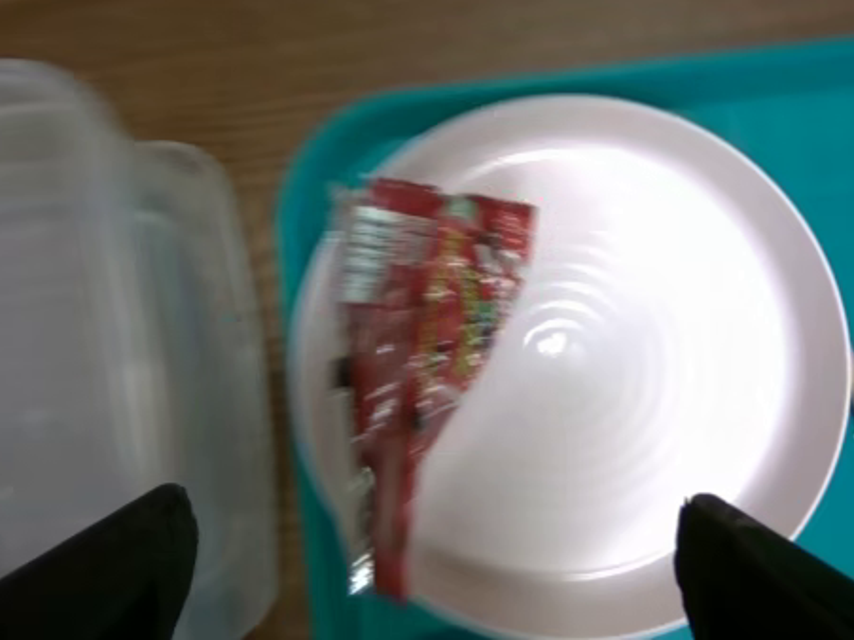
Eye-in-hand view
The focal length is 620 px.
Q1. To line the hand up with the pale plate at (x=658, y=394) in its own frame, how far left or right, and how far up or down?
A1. It's 3.2 in right and 2.3 in down in the gripper's frame.

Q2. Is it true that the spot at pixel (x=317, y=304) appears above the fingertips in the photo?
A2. Yes.

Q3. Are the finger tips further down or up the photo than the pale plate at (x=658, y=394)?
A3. The finger tips are further down in the photo.

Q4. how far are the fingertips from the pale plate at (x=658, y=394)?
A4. Looks like 6.1 in.

